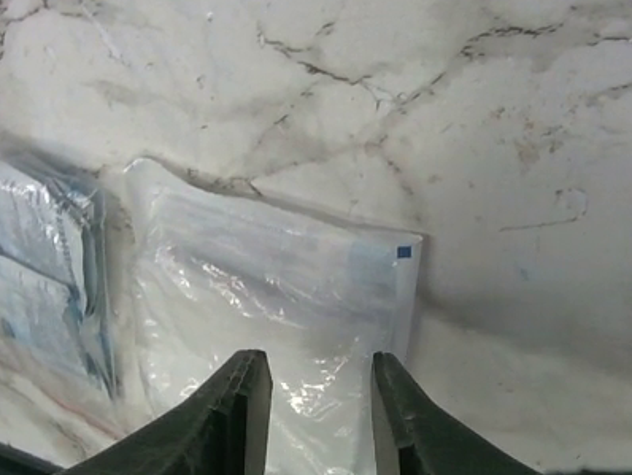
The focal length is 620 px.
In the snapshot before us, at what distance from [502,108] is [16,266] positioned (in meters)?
0.171

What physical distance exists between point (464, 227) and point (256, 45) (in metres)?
0.067

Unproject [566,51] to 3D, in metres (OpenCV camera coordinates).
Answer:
(0.049, -0.036, 0.122)

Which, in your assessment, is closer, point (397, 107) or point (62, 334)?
point (397, 107)

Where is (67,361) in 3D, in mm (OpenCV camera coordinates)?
(-94, 47, 236)

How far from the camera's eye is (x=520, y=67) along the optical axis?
0.127 m

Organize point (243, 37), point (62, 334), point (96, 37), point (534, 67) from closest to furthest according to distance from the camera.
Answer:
1. point (534, 67)
2. point (243, 37)
3. point (96, 37)
4. point (62, 334)

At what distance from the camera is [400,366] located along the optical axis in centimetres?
12.7

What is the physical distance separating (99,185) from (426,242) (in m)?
0.109

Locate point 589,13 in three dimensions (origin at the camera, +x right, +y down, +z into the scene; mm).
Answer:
(52, -42, 118)

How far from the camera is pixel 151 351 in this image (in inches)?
8.14

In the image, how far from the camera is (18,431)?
0.997 ft

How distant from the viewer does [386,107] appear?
0.145 m

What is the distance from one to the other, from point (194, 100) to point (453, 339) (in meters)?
0.093

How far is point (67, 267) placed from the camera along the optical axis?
20.7 cm

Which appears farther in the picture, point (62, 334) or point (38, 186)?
point (62, 334)

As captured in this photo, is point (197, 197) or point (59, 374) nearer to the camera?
point (197, 197)

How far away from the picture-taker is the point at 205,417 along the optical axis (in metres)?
0.099

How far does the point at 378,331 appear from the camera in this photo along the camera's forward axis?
166 mm

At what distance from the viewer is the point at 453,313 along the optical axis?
0.519ft

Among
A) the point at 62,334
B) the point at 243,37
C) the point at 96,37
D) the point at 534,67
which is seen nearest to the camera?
the point at 534,67

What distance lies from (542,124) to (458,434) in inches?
2.79

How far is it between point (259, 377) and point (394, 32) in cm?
7.9
